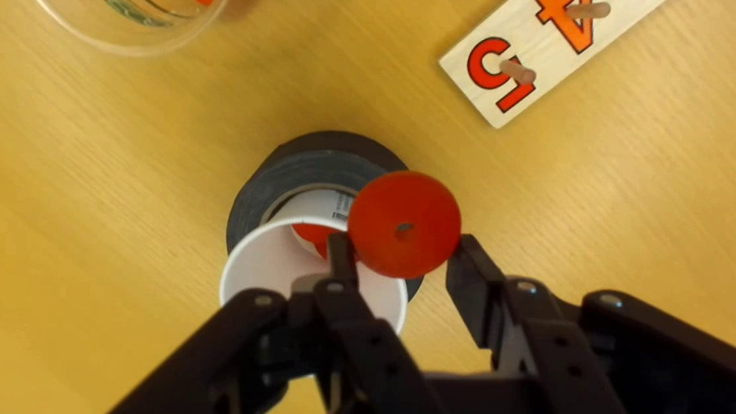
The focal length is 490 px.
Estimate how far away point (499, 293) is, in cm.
13.1
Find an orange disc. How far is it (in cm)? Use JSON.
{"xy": [405, 223], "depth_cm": 16.0}
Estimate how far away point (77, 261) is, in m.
0.376
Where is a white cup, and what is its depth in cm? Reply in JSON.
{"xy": [269, 259], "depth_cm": 28.3}
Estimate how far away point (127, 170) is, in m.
0.341
